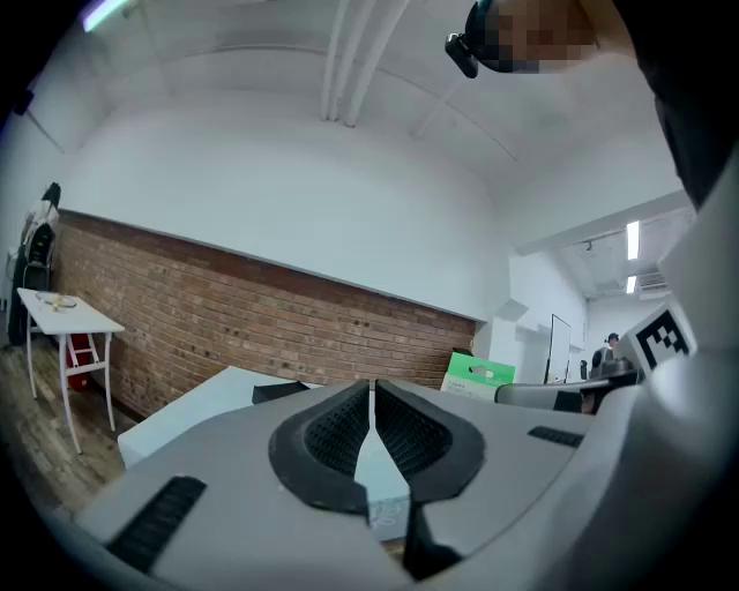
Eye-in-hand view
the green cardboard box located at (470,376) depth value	0.161 meters
